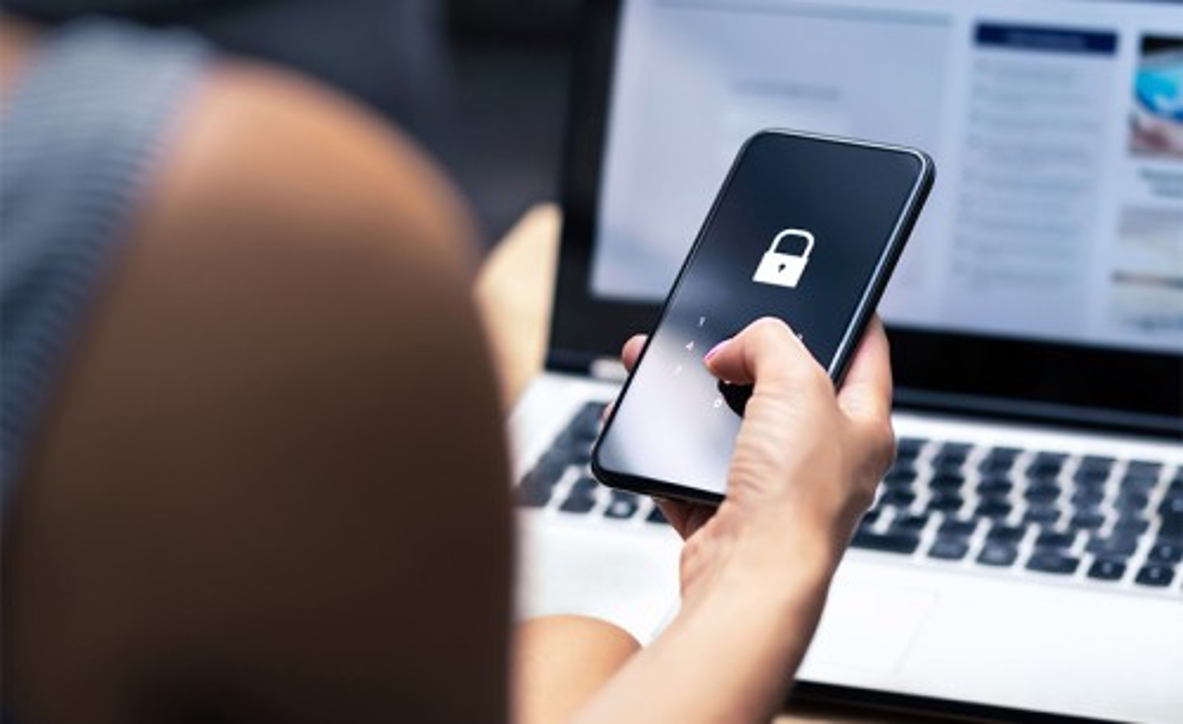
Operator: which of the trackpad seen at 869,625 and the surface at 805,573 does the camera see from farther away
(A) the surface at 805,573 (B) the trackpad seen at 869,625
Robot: B
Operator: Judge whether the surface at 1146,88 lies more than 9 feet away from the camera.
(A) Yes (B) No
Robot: B
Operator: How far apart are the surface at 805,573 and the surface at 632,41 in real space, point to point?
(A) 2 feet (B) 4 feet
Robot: A
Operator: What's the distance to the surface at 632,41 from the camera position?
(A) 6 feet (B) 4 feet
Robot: A
